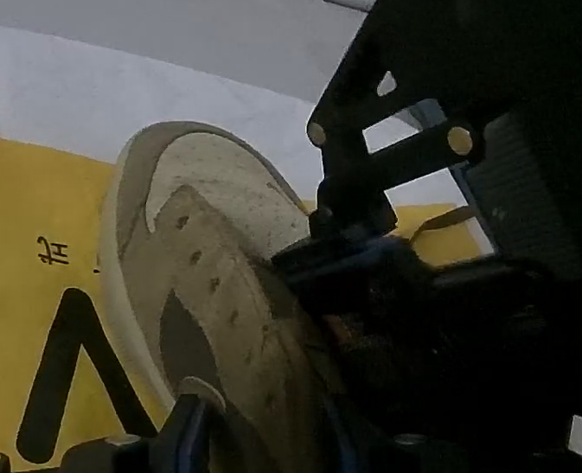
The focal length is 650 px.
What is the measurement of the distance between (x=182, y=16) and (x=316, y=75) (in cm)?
11.2

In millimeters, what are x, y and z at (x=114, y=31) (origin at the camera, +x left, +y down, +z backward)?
(113, -133, -393)

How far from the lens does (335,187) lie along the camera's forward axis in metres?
0.187

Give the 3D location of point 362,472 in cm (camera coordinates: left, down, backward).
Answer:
(-1.2, 3.7, -9.8)

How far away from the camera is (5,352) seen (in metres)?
0.194

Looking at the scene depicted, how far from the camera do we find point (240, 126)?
0.350 metres

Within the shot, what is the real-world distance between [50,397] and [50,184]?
0.099 meters

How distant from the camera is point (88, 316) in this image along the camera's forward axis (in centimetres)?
22.4

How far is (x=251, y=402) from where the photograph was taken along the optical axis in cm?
13.4

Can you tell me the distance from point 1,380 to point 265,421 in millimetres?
103

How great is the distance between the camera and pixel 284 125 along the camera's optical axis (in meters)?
0.370

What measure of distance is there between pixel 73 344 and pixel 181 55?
0.253 metres

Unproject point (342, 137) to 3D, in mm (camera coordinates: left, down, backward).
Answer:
(-14, -27, -177)

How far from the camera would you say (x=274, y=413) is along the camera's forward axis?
13.0cm

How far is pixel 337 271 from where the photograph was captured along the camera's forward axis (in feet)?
0.656

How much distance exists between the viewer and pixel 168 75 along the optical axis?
343 millimetres

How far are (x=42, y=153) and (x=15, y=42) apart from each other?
7.5 cm

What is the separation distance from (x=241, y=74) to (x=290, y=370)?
1.079 feet
